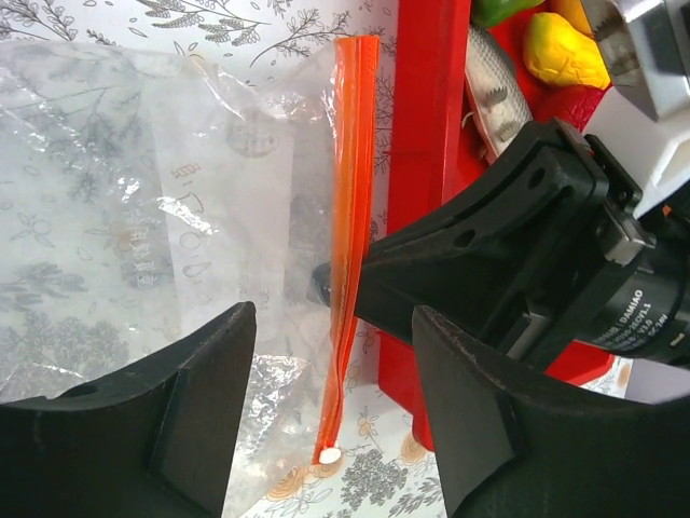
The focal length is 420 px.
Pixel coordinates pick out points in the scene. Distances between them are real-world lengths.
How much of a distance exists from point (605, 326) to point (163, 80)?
252 mm

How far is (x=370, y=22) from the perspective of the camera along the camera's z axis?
0.307 metres

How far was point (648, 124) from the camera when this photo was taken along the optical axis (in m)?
0.137

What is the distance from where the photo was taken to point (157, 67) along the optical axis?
23.7 cm

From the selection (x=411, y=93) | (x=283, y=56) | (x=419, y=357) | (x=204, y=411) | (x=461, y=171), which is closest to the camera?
(x=204, y=411)

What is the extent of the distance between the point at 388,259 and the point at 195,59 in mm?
172

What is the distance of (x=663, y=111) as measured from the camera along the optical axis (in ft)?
0.429

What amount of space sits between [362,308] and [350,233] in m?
0.039

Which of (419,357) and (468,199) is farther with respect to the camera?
(468,199)

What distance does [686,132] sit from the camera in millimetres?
125

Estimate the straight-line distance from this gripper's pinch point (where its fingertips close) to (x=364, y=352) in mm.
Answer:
221

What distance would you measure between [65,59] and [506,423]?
25.6 centimetres

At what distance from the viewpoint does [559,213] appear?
0.454 feet

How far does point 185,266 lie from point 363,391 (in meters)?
0.192

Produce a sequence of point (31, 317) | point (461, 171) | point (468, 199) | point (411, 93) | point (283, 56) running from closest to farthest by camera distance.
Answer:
point (468, 199)
point (31, 317)
point (283, 56)
point (411, 93)
point (461, 171)

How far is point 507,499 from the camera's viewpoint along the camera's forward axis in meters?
0.070

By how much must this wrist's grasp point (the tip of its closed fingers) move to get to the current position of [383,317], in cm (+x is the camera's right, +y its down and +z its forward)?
(2.3, 0.7, 4.8)

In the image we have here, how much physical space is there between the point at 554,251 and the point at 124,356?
240 mm

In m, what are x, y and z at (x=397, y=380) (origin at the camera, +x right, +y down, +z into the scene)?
(0.049, 0.095, 0.343)

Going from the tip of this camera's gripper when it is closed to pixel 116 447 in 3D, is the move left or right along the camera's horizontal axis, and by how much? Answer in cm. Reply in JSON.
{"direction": "left", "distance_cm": 2.9}

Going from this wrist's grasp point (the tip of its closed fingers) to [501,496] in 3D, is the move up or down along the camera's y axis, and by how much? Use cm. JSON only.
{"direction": "down", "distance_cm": 2.2}

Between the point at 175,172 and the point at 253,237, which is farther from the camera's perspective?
the point at 253,237

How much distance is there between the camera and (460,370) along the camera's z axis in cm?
9.1

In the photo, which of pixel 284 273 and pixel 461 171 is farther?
pixel 461 171

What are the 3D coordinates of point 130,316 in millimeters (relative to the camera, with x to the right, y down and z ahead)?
(-124, 32, 254)

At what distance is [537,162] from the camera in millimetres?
146

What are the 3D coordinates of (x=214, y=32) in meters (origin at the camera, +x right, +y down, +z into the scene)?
(-0.073, -0.137, 0.250)
